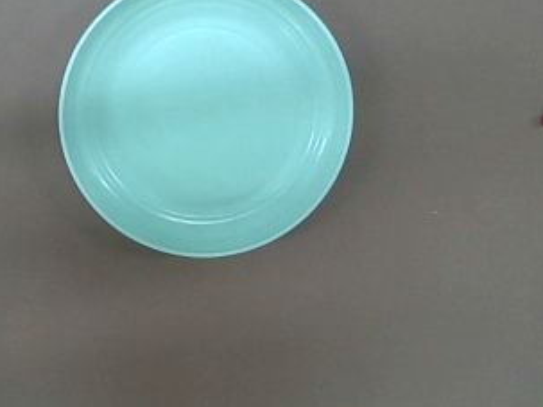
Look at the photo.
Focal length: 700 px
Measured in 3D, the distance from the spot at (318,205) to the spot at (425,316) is fourteen centimetres.
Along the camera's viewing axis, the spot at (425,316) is fifty-seven centimetres out.
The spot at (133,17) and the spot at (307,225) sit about twenty centimetres from each other.
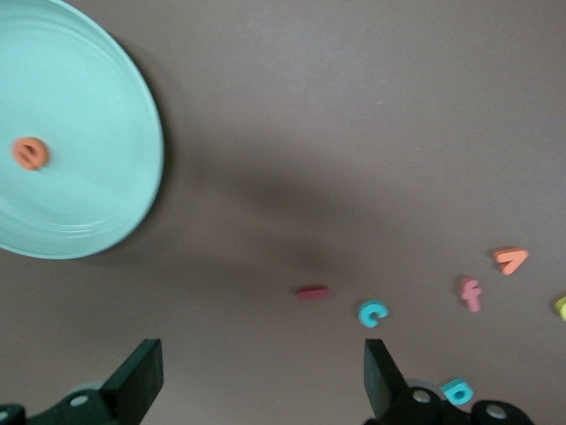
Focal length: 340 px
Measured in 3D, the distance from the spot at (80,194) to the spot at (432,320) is thirty-four centimetres.
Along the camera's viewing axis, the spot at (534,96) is twenty-six centimetres out.
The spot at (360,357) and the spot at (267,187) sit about nineteen centimetres from each other.
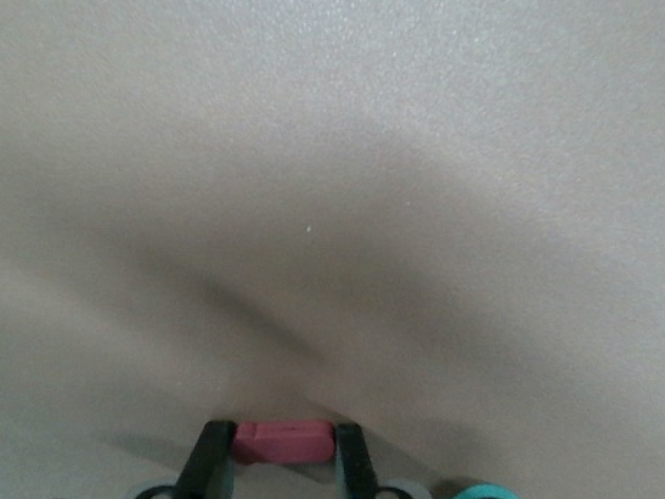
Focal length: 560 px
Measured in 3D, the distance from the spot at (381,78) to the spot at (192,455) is ten centimetres.
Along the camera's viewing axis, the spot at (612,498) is sixteen centimetres out.
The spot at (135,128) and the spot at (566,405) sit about thirteen centimetres from each other.
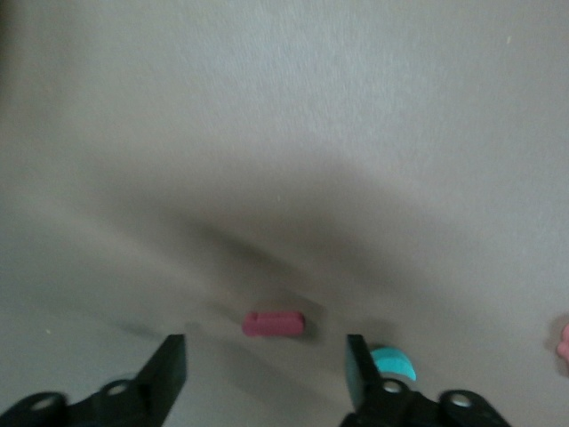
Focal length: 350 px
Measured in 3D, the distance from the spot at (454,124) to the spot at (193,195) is twelve centimetres.
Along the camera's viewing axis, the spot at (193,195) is fifteen centimetres out.
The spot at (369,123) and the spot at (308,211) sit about five centimetres from each other.
